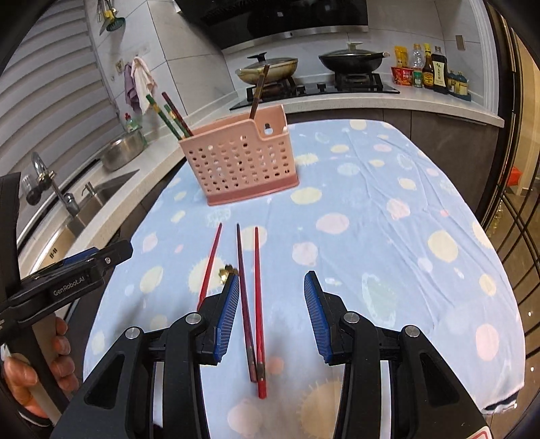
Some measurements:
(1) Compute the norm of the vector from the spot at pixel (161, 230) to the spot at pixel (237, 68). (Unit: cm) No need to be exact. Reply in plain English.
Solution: Approximately 126 cm.
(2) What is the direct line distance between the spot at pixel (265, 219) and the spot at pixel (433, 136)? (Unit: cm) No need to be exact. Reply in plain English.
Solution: That's roughly 80 cm.
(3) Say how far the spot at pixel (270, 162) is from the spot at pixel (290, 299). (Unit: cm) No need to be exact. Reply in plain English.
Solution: 23 cm or so.
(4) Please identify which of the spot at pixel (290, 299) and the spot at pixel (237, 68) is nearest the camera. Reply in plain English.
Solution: The spot at pixel (290, 299).
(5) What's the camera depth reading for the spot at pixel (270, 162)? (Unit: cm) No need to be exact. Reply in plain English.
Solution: The depth is 35 cm.
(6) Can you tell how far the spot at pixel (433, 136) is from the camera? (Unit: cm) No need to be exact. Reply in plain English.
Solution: It's 60 cm away.
